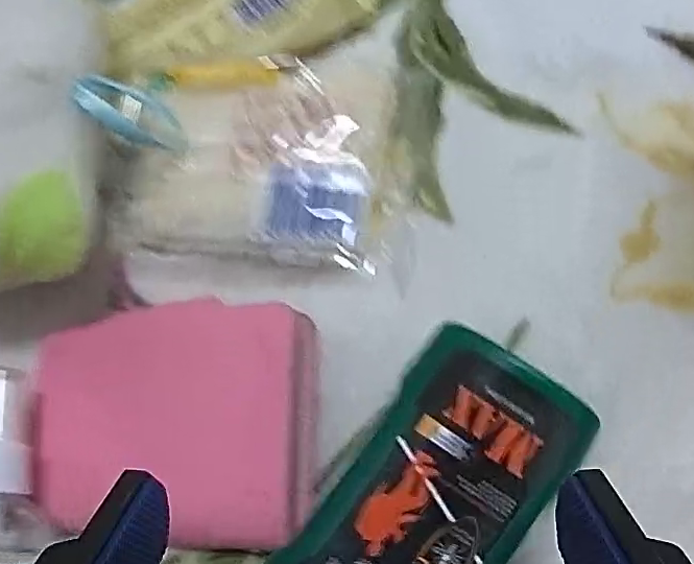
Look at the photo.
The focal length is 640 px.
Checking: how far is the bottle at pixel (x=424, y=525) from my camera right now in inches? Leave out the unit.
5.5

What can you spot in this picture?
A pink block-like item, a green container with a black and orange label, a clear plastic package, part of a white item with a lime green patch, and a pale leaf-patterned surface.

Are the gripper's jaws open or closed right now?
Wide open

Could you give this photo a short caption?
Gripper over household items on a patterned surface

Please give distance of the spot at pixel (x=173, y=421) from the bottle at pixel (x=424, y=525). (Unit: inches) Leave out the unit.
3.3

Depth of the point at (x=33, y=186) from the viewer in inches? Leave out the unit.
7.1

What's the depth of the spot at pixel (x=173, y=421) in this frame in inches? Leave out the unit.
7.2

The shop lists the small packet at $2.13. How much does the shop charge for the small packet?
$2.13

